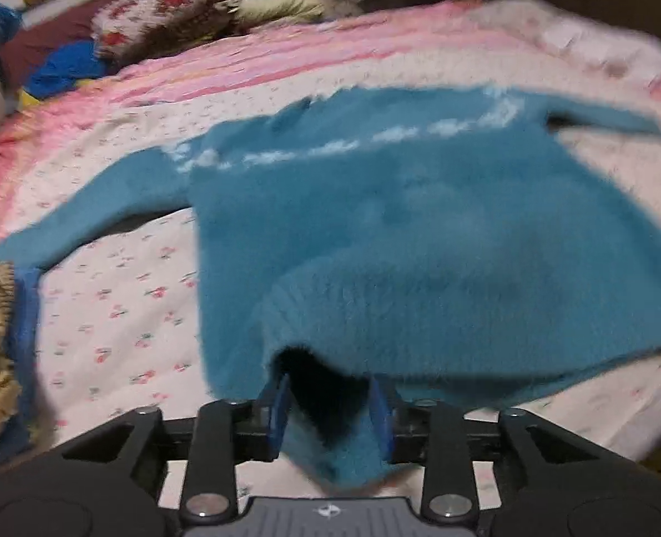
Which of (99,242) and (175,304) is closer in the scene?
(175,304)

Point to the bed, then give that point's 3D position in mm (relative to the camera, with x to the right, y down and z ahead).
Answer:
(120, 301), at (-178, 26, 317)

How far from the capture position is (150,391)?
256mm

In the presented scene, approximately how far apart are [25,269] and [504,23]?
1.325 m

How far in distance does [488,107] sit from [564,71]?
1.423 feet

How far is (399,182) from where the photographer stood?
38.6 cm

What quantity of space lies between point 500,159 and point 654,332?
250mm

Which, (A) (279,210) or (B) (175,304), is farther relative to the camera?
(A) (279,210)

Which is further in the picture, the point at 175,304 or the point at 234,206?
the point at 234,206

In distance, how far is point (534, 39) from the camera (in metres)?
0.951

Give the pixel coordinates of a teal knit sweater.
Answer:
(425, 229)

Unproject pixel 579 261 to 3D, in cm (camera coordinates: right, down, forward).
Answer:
(20.3, -0.8, 29.4)

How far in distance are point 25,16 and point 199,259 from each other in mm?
2410

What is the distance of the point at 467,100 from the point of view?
543 mm

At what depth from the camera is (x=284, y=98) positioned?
0.644 m

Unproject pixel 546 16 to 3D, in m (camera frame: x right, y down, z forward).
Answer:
(0.663, -0.786, 0.972)

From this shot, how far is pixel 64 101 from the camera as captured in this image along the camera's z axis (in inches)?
38.30

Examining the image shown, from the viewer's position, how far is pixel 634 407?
21.4 cm

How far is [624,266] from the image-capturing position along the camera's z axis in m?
0.289
